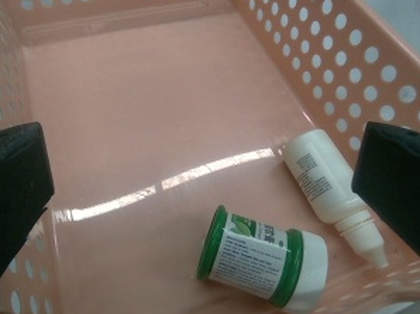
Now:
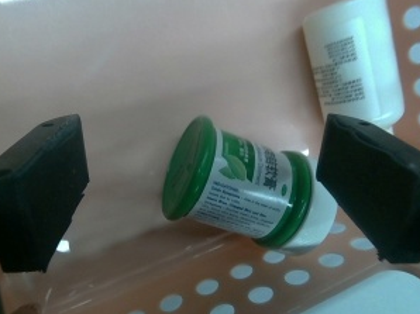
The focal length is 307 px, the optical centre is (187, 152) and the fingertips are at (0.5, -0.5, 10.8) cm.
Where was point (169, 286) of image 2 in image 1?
out of view
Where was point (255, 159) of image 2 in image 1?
[256, 225]
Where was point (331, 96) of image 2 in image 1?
[312, 193]
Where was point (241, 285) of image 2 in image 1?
out of view
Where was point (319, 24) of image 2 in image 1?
[288, 151]
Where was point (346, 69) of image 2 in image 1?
[313, 173]
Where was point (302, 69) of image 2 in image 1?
[291, 185]
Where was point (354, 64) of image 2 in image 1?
[317, 168]
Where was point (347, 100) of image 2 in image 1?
[321, 192]
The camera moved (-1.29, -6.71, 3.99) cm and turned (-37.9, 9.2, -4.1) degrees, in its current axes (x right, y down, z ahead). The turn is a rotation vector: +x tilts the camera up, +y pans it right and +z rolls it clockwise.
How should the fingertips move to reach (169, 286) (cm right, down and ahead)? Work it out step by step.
Match in image 1: out of view, so can't triangulate
Depth by eye ≈ 12.6 cm
Right of the camera = (x − centre x) × depth / focal length = (169 − 187) × 12.6 / 307 = -0.7 cm
Down from the camera = (y − centre y) × depth / focal length = (286 − 152) × 12.6 / 307 = 5.5 cm
From the fingertips = (right, down, depth) − fingertips = (-0.7, 5.5, 12.6) − (0.5, -0.5, 10.8) = (-1.2, 6.0, 1.8) cm
Between the fingers? no
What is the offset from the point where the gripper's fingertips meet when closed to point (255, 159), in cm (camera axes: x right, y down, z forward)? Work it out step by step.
Match in image 1: (256, 225)
Lens distortion: small
With the camera's turn undone = (256, 225) rotated by (37.9, -9.2, 4.1) degrees = (209, 16)
Shift in y = 16 − 159 = -143 px
Pixels from centre = 16 − 152 = -136 px
Depth = (focal length × move down − pixels from centre × move ahead) / shift = (307 × (-6.71) − (-136) × 3.99) / (-143) = (-2059.97 − (-542.64)) / (-143) = -1517.33 / (-143) = 10.6 cm
Right of the camera = (x − centre x) × depth / focal length = (255 − 187) × 10.6 / 307 = 2.3 cm
Down from the camera = (y − centre y) × depth / focal length = (159 − 152) × 10.6 / 307 = 0.2 cm
From the fingertips = (right, down, depth) − fingertips = (2.3, 0.2, 10.6) − (0.5, -0.5, 10.8) = (1.8, 0.7, -0.2) cm
Between the fingers? yes
